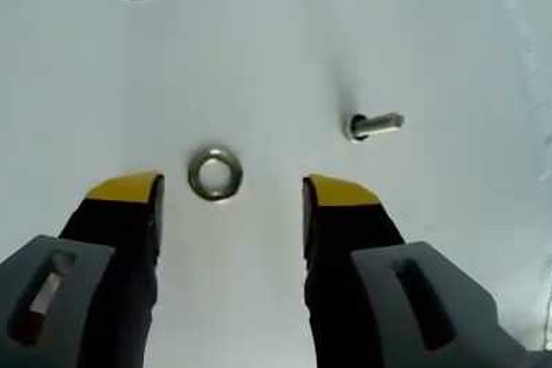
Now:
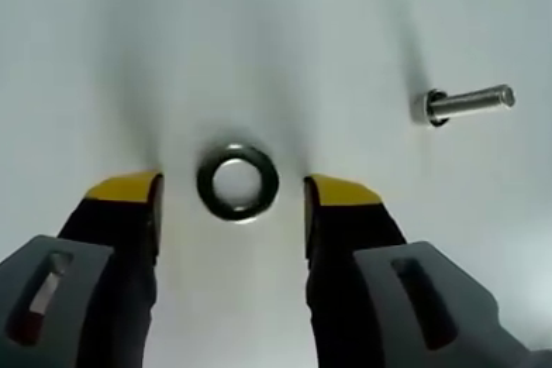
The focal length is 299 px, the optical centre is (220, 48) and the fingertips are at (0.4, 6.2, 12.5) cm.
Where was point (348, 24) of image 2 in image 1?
[295, 67]
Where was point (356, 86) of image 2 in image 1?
[299, 111]
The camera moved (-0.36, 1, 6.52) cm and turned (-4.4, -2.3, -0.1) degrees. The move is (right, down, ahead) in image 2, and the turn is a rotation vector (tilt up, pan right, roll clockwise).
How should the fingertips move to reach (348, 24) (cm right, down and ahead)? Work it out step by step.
Match in image 1: (295, 67)
Lens distortion: too large to triangulate
Depth by eye ≈ 14.0 cm
Right of the camera ≈ 6.4 cm
Down from the camera ≈ -1.2 cm
From the fingertips = (right, down, depth) - fingertips = (6.4, -1.2, 14.0) - (0.4, 6.2, 12.5) = (6.0, -7.4, 1.5) cm
Would closing now pinch that exact spot? no
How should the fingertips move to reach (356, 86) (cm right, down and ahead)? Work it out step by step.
Match in image 1: (299, 111)
Lens distortion: too large to triangulate
Depth by eye ≈ 13.1 cm
Right of the camera ≈ 6.5 cm
Down from the camera ≈ 1.8 cm
From the fingertips = (right, down, depth) - fingertips = (6.5, 1.8, 13.1) - (0.4, 6.2, 12.5) = (6.1, -4.4, 0.6) cm
Would closing now pinch that exact spot? no
